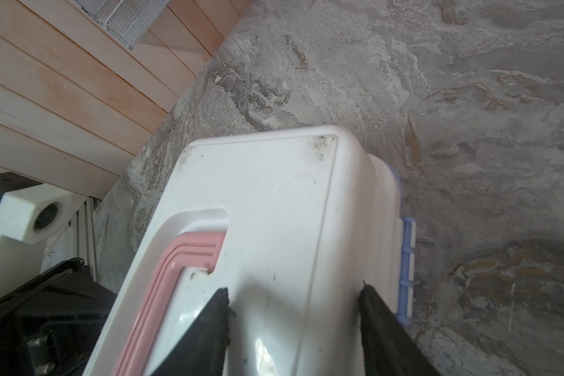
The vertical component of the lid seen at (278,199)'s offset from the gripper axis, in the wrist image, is 2.9 cm up.
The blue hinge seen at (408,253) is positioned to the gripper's right.
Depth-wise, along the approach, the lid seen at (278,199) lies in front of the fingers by 2.6 cm.
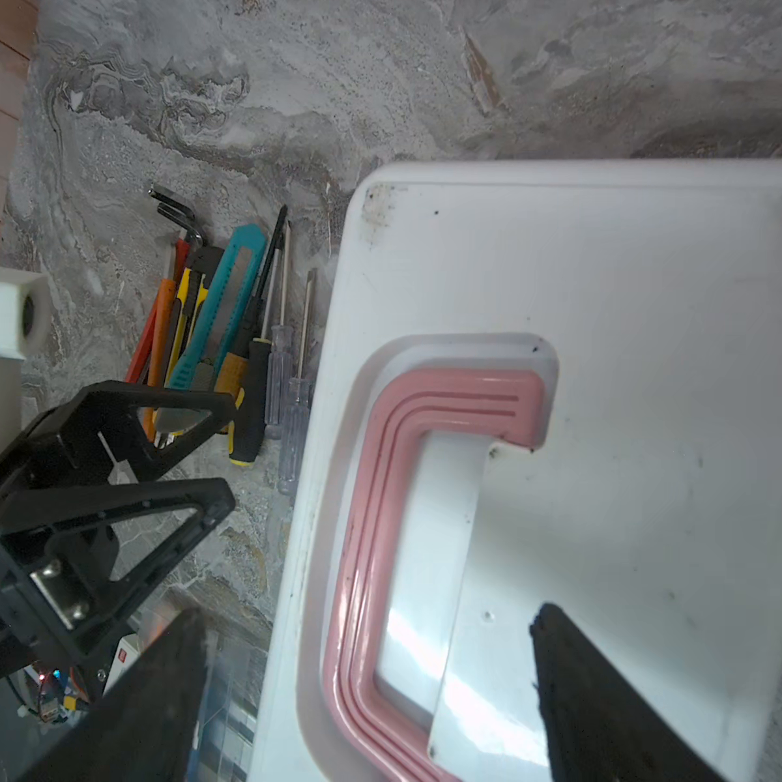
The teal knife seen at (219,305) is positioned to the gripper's left.
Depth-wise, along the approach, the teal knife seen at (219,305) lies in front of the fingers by 25.4 cm.
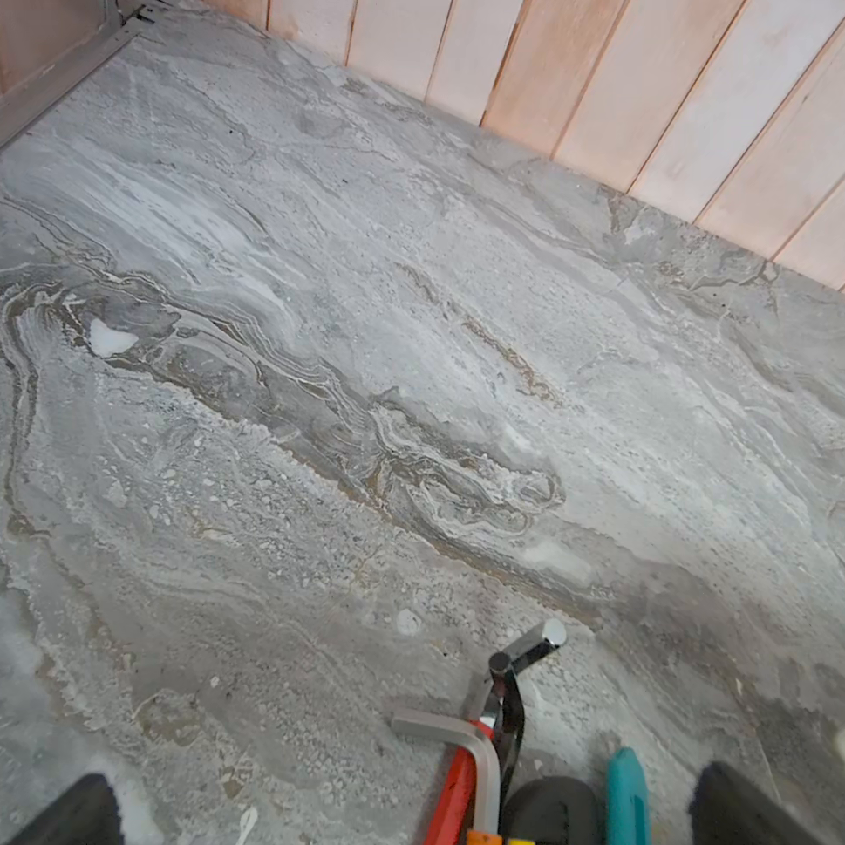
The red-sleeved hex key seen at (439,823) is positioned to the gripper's right.
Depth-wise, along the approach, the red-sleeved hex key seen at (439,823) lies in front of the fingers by 6.9 cm.
